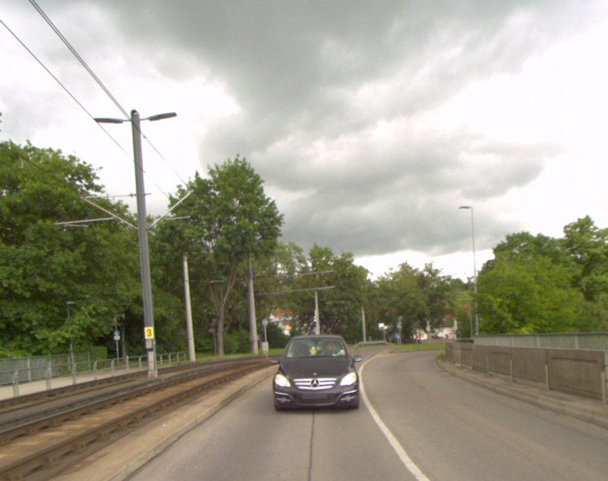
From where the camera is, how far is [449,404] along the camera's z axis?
9641 millimetres

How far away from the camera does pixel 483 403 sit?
9.53 meters

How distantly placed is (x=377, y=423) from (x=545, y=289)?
29.2 m

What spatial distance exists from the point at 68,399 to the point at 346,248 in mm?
50595

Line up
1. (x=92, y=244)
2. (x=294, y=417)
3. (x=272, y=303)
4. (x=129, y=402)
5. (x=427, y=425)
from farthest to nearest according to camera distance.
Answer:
(x=272, y=303) > (x=92, y=244) > (x=129, y=402) > (x=294, y=417) > (x=427, y=425)

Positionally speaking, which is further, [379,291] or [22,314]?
[379,291]

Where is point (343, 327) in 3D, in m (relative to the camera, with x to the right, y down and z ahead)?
(6.23, 13.63, 75.97)

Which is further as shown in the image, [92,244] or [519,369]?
[92,244]

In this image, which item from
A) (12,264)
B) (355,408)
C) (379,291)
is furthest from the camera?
(379,291)

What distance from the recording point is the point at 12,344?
24.2 meters

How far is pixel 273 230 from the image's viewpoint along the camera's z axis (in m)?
44.6

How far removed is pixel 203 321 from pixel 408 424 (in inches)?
1854

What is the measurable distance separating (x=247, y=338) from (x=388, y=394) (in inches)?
1495

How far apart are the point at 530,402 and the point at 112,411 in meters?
9.08

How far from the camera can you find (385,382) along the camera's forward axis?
13924 mm

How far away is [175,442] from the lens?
6.99 metres

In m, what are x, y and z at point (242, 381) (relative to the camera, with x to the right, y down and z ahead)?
(-2.21, 5.02, 16.92)

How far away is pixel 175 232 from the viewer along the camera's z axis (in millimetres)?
41470

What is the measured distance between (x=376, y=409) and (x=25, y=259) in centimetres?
2167

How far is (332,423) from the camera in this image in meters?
7.86

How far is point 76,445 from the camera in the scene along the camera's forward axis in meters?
7.29

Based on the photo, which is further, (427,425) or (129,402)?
(129,402)

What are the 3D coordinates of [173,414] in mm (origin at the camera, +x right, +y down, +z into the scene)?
(-2826, 3726, 10078)
